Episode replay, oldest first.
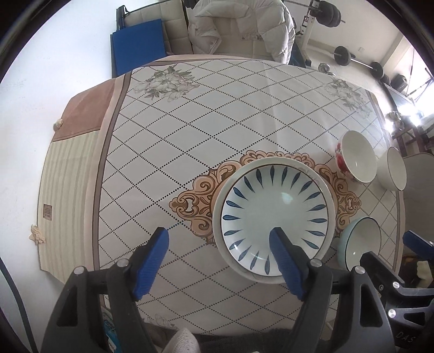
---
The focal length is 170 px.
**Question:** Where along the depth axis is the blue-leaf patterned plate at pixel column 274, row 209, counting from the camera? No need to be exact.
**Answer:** 27 cm

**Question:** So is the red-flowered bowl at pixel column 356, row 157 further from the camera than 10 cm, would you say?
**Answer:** Yes

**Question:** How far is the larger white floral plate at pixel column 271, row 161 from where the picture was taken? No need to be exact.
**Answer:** 26 cm

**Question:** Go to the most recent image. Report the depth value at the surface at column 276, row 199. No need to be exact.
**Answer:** 27 cm

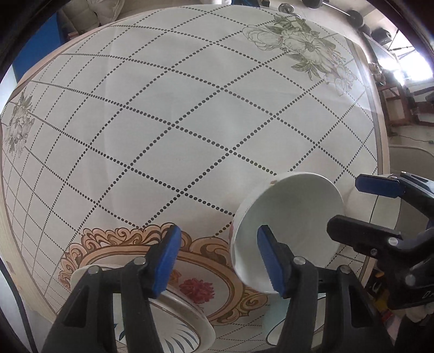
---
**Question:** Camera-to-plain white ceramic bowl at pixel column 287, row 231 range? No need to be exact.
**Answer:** 16 cm

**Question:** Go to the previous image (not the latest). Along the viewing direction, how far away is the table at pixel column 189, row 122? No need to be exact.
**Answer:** 34 cm

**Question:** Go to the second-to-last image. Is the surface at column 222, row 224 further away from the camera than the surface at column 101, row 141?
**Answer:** No

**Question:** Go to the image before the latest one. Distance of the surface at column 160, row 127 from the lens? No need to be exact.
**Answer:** 34 cm

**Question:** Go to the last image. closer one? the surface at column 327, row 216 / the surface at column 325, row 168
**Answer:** The surface at column 327, row 216

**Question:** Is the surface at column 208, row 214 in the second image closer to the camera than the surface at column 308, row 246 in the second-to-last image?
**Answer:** Yes

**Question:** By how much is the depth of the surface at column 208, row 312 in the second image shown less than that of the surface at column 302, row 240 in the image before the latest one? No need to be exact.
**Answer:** 6 cm

